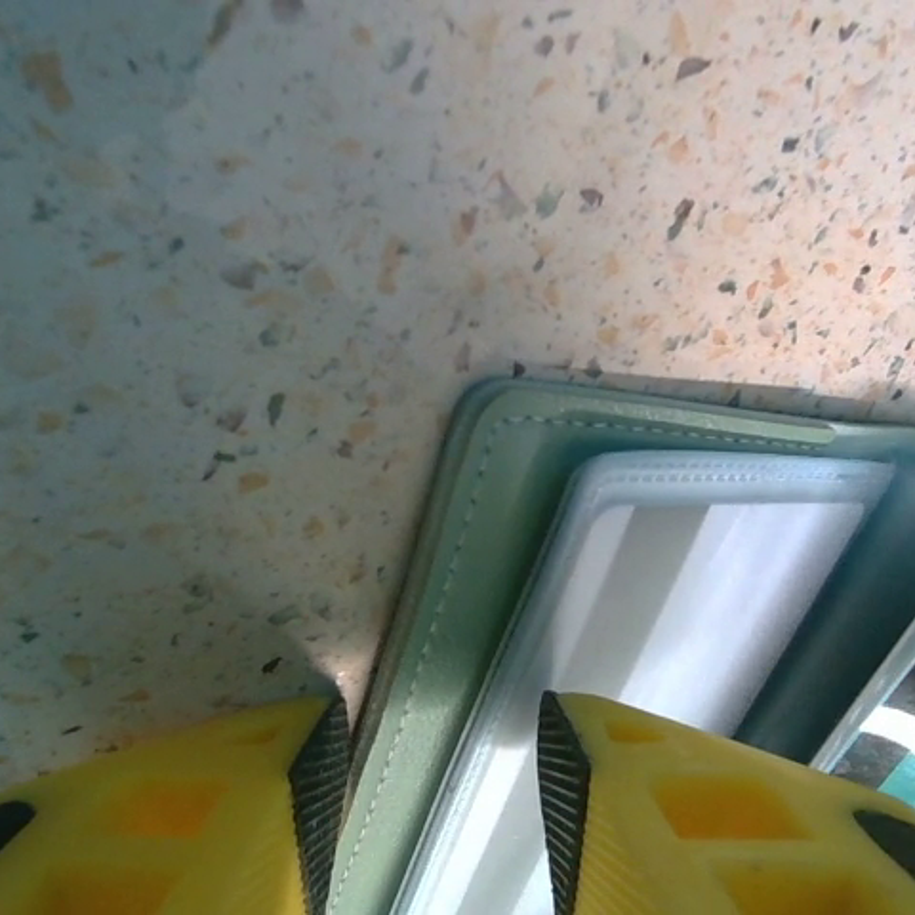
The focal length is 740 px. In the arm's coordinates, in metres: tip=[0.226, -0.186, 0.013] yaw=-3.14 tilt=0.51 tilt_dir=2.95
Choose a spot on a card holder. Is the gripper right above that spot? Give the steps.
Card holder: at (441, 572)
Going straight down, the gripper lands at: (440, 729)
Offset right in the image ≈ 0.001 m
Offset up in the image ≈ 0.024 m
Image right, in the arm's axes = (cos(yaw), sin(yaw)) = (cos(-3.14), sin(-3.14)) = (-1.000, -0.002)
Image up, in the arm's axes = (-sin(yaw), cos(yaw)) = (0.002, -1.000)
Move = offset right · image right + offset up · image up = 0.001 · (-1.000, -0.002) + 0.024 · (0.002, -1.000) = (-0.001, -0.024) m
New position = tip + move = (0.226, -0.186) + (-0.001, -0.024) = (0.225, -0.210) m
Distance to move = √((-0.001)² + (-0.024)²) = 0.024 m
Lined up (within 0.02 m)? 0.024 ≥ 0.02, so no
